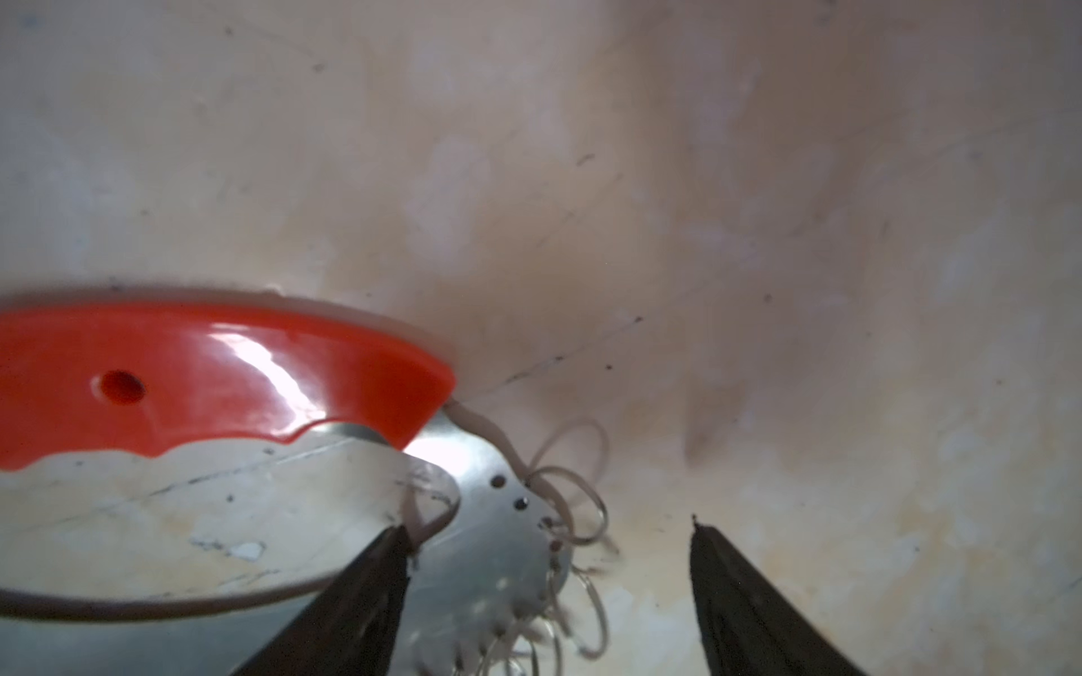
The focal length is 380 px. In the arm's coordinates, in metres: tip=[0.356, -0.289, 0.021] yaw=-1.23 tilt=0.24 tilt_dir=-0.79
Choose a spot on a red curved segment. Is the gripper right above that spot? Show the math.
Red curved segment: pixel (144, 378)
Where the gripper would land: (536, 515)
Error right in the picture ~ -0.075 m
Error up in the picture ~ 0.048 m
Picture right, in the arm's axes = (cos(yaw), sin(yaw)) = (cos(-1.23), sin(-1.23)) = (0.334, -0.942)
Picture up, in the arm's axes = (-sin(yaw), cos(yaw)) = (0.942, 0.334)
Move = error right * picture right + error up * picture up = -0.075 * (0.334, -0.942) + 0.048 * (0.942, 0.334) = (0.020, 0.087) m
Goal = tip + move = (0.356, -0.289) + (0.020, 0.087) = (0.376, -0.202) m
Length of the move = sqrt(0.020**2 + 0.087**2) = 0.089 m
Lined up (within 0.02 m)? 0.089 >= 0.02, so no
